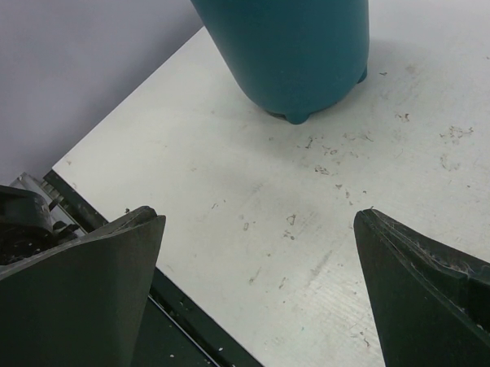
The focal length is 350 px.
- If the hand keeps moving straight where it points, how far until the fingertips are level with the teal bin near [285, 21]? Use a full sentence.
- Ignoring sideways offset, the teal bin is ahead of the fingertips along the approach axis by 28.0 centimetres.
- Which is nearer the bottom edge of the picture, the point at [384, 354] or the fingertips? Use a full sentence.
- The point at [384, 354] is closer to the bottom edge than the fingertips.
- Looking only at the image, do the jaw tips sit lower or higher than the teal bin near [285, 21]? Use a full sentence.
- The jaw tips are lower in the image.
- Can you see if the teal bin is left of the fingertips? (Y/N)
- N
